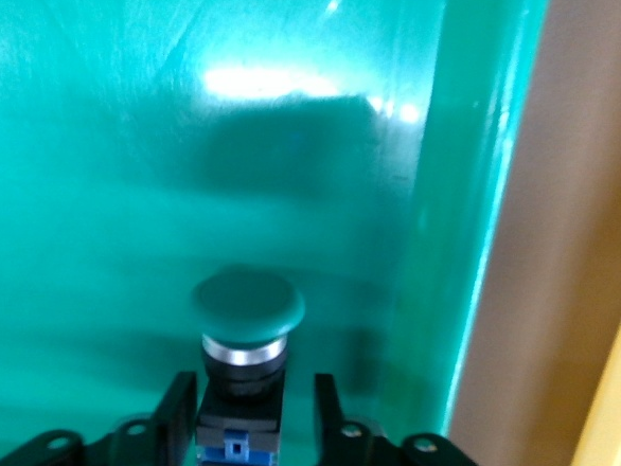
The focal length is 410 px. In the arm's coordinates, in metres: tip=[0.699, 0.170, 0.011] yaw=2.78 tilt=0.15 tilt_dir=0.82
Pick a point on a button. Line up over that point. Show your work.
Button: pixel (246, 339)
Going straight down, the gripper lands at: (257, 397)
Offset right in the image ≈ 0.000 m
Offset up in the image ≈ 0.036 m
Image right, in the arm's axes = (cos(yaw), sin(yaw)) = (cos(2.78), sin(2.78)) = (-0.935, 0.354)
Image up, in the arm's axes = (-sin(yaw), cos(yaw)) = (-0.354, -0.935)
Move = offset right × image right + offset up × image up = 0.000 × (-0.935, 0.354) + 0.036 × (-0.354, -0.935) = (-0.013, -0.034) m
Goal = tip + move = (0.699, 0.170) + (-0.013, -0.034) = (0.686, 0.136) m
Distance to move = √((-0.013)² + (-0.034)²) = 0.036 m
Lined up before the move (within 0.02 m)? 0.036 ≥ 0.02, so no
